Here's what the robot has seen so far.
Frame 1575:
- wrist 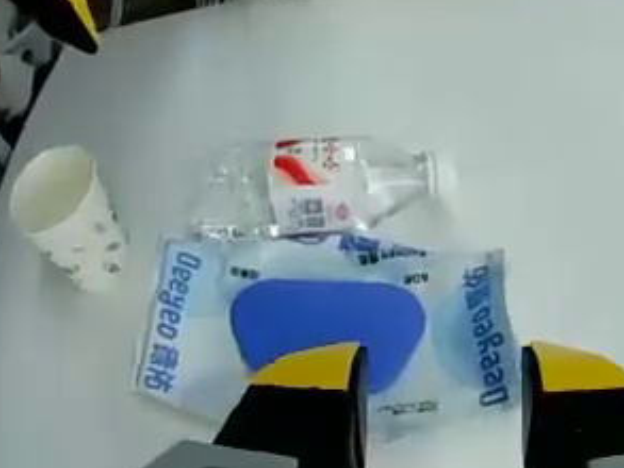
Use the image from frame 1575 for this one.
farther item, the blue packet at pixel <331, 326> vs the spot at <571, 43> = spot at <571, 43>
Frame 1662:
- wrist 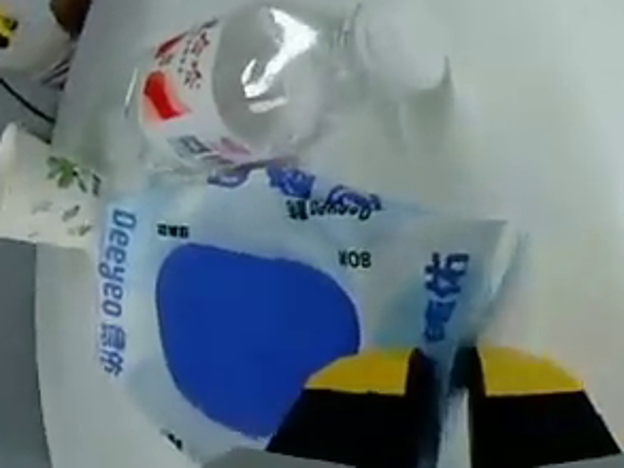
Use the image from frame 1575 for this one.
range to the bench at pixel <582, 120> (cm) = 33.5
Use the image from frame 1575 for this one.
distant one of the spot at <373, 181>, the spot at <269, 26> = spot at <269, 26>
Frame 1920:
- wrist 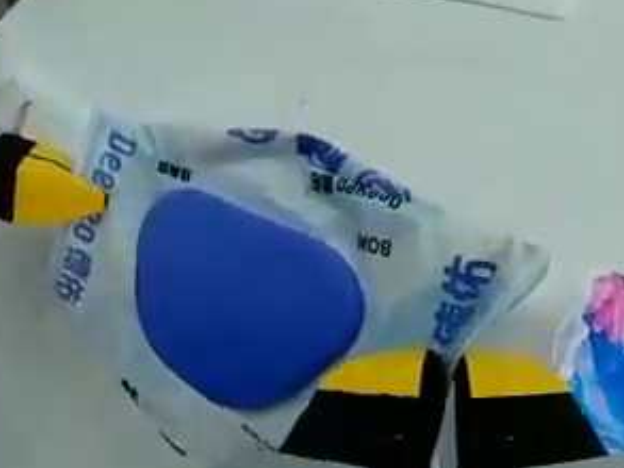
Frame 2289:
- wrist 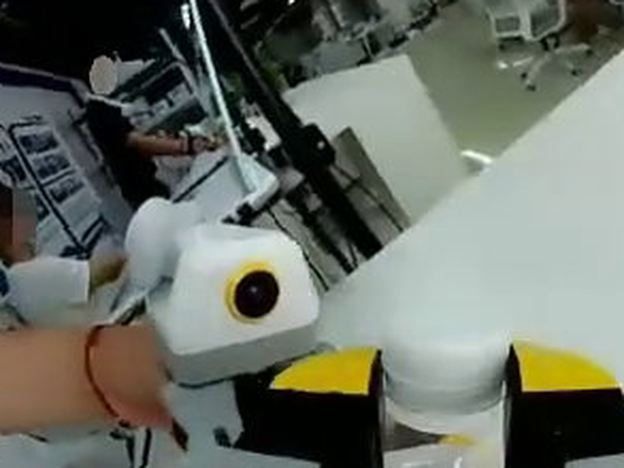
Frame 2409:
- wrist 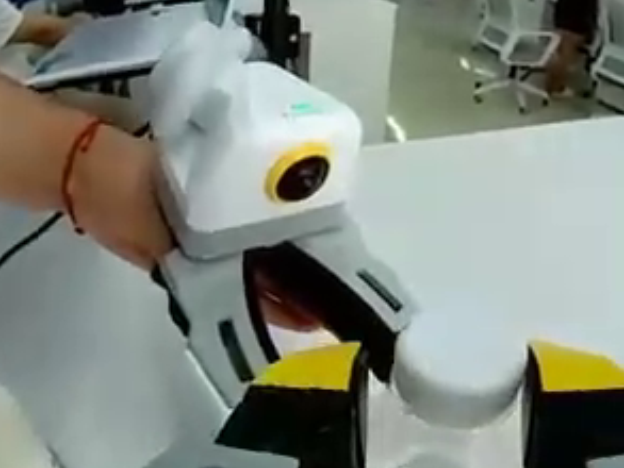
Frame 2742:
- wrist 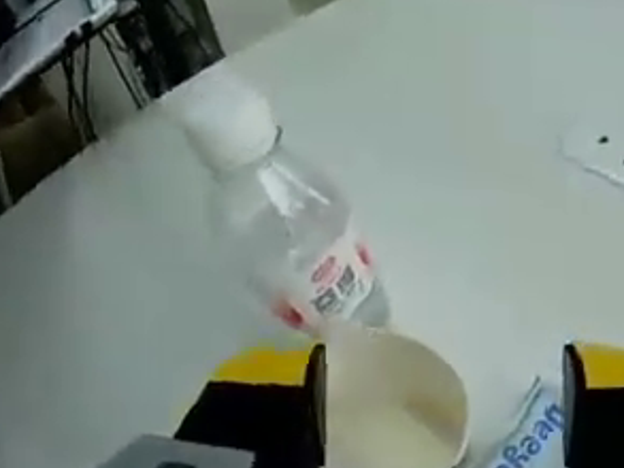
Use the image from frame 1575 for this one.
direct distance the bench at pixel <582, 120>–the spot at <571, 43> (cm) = 14.8
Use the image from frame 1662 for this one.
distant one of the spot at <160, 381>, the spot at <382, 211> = spot at <160, 381>
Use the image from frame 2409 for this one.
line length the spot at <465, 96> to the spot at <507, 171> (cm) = 266.1
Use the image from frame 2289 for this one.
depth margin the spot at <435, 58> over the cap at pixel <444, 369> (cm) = 450.9
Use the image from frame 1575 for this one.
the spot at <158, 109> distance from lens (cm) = 40.8
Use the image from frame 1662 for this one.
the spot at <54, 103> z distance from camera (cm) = 41.3
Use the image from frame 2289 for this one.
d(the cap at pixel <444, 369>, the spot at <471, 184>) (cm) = 47.5
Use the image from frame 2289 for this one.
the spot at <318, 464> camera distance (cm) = 6.7
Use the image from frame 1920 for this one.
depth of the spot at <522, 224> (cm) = 16.4
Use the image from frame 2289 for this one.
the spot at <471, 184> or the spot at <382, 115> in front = spot at <471, 184>
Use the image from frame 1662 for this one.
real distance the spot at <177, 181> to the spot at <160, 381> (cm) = 9.8
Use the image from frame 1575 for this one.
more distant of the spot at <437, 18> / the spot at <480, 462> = spot at <437, 18>
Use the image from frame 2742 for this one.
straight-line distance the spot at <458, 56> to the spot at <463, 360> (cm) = 33.9
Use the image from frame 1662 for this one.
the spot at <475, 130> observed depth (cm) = 13.8
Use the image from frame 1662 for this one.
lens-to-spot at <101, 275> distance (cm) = 22.8
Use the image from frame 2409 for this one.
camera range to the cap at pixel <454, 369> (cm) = 9.8
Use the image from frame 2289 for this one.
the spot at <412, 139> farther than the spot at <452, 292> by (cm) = 152.3
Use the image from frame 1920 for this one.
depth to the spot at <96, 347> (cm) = 20.3
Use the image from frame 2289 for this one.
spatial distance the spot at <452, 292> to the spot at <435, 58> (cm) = 482.8
